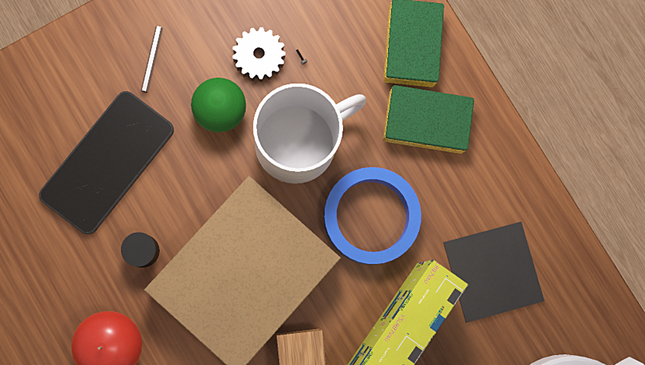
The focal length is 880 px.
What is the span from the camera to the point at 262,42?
93.2 cm

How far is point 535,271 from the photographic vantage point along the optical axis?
0.93 metres

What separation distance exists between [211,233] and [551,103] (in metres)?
1.26

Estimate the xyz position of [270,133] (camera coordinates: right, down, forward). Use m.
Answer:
(-0.055, -0.052, 0.932)

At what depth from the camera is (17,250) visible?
904mm

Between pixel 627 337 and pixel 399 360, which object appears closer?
pixel 399 360

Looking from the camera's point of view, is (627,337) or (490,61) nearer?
(627,337)

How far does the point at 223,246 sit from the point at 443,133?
25.9 centimetres

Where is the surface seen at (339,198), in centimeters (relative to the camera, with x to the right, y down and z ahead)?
(1.8, 1.7, 90.7)

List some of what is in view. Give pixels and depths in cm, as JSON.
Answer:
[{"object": "phone", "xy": [106, 163], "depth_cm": 91.3}, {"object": "box", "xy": [243, 274], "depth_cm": 86.6}, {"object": "tile", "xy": [494, 271], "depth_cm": 92.9}]

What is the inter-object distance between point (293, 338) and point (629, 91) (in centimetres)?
135.2

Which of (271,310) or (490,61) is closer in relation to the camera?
(271,310)

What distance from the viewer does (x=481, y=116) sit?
952 millimetres

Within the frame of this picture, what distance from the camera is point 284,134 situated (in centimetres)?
93.2

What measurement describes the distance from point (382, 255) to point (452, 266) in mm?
81

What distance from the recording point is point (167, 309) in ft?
2.81

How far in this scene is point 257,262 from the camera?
34.18 inches

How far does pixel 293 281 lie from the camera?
86.8 centimetres
